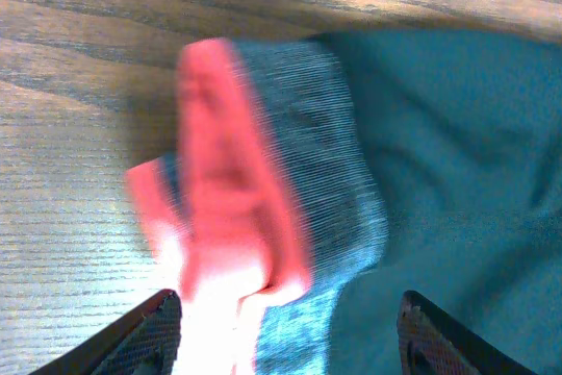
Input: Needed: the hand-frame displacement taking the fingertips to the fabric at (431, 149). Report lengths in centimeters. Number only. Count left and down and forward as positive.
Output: (-7.6, -1.4, +9.2)
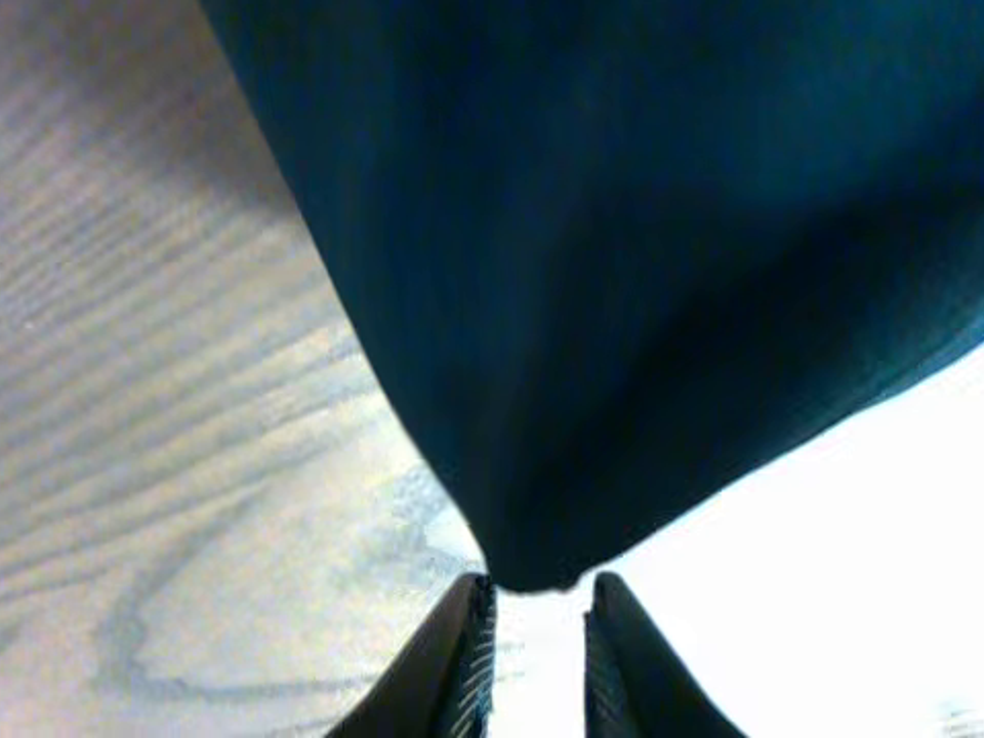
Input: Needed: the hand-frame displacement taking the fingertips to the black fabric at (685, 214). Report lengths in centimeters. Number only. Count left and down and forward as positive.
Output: (-3.1, -4.2, +6.0)
